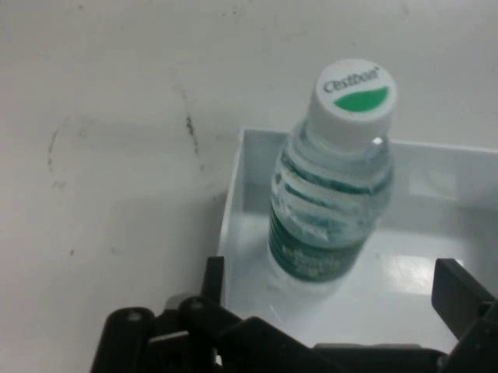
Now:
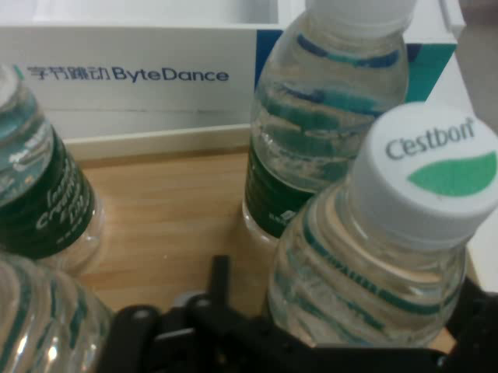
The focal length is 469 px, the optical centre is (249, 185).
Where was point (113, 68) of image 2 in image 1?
out of view
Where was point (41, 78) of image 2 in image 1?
out of view
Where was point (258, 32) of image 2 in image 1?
out of view
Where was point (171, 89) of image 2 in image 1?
out of view
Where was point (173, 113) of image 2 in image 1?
out of view
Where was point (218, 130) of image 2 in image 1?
out of view
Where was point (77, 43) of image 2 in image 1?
out of view
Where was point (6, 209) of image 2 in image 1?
out of view
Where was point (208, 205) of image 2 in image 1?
out of view
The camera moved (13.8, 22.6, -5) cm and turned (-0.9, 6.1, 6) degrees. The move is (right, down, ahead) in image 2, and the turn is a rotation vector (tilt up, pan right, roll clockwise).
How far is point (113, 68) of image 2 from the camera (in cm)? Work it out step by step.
Match in image 1: out of view, so can't triangulate
Estimated depth ≈ 29.8 cm
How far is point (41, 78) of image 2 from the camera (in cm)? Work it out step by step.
Match in image 1: out of view, so can't triangulate
Estimated depth ≈ 30.7 cm
